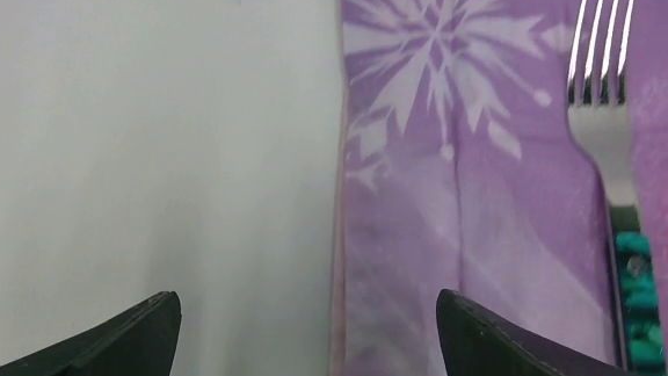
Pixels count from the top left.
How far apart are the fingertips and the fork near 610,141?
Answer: 0.139 m.
